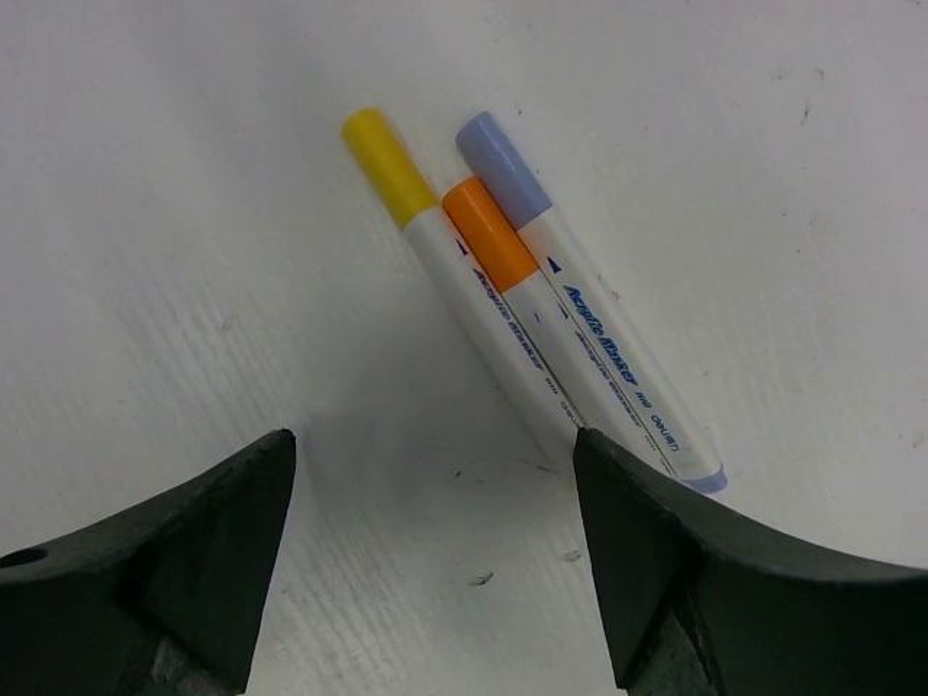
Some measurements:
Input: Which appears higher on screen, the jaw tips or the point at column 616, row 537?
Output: The jaw tips
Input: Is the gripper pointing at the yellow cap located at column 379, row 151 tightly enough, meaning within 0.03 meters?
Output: No
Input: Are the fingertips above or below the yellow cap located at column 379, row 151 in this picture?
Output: Below
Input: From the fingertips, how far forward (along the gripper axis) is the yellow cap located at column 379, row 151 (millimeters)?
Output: 60 millimeters
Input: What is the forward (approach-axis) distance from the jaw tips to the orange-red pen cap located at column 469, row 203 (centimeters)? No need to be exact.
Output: 5 centimeters
